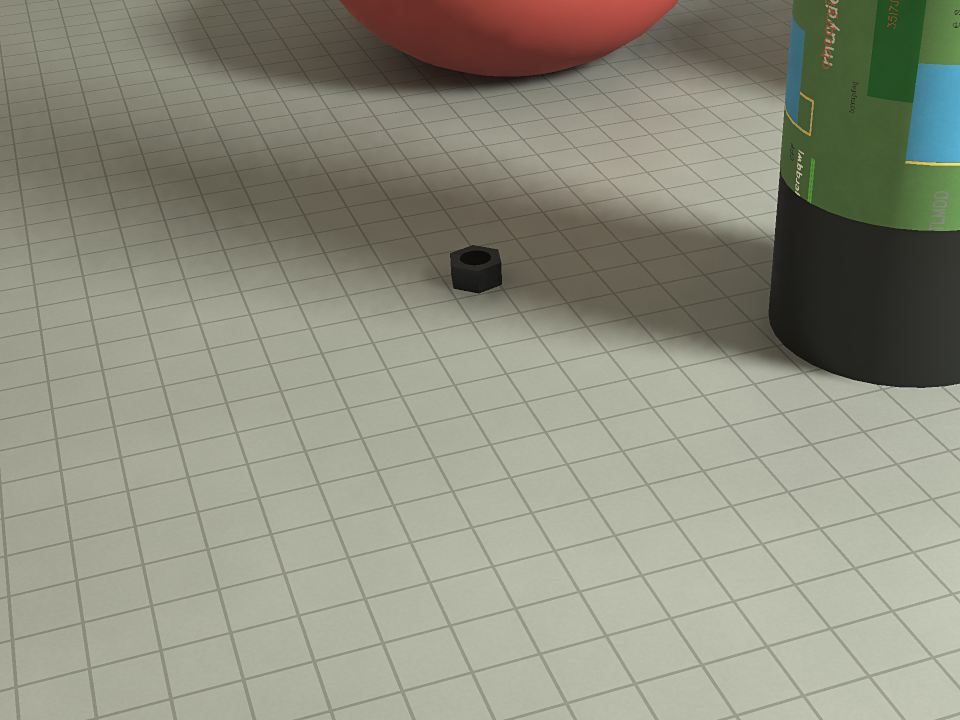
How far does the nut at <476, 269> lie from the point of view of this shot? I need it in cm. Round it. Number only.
36

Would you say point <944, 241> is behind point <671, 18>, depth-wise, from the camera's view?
no

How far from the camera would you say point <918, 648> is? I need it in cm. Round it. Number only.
25

